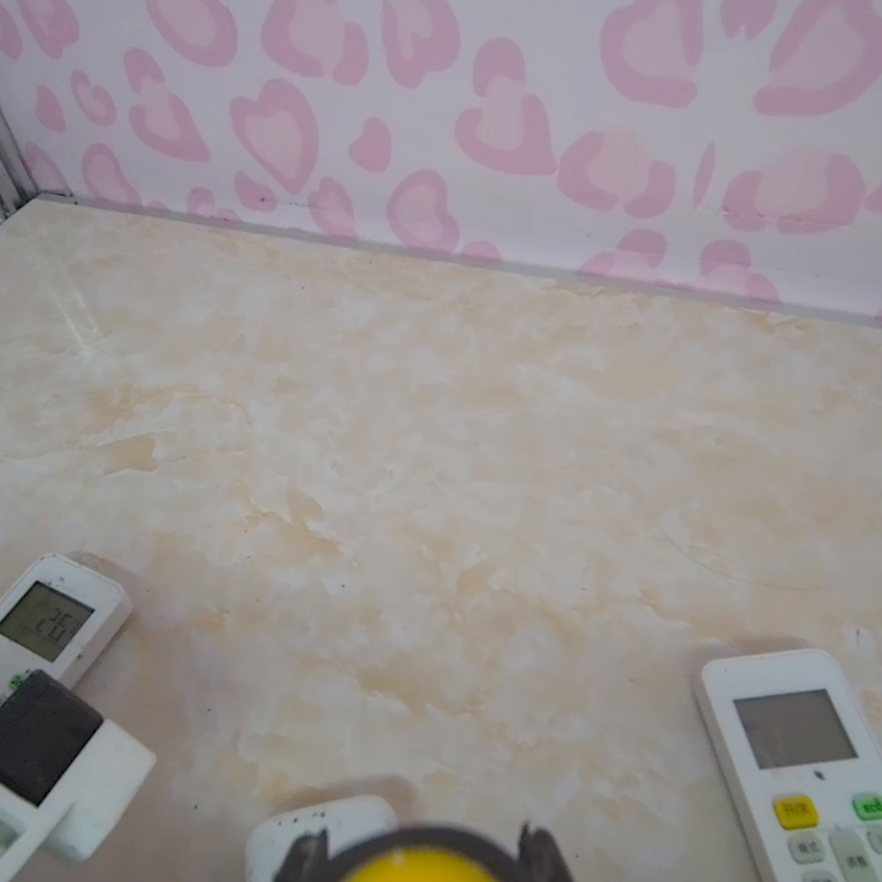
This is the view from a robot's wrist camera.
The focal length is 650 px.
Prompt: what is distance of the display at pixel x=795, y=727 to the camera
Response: As far as I can tell, the display at pixel x=795, y=727 is 24.3 cm from the camera.

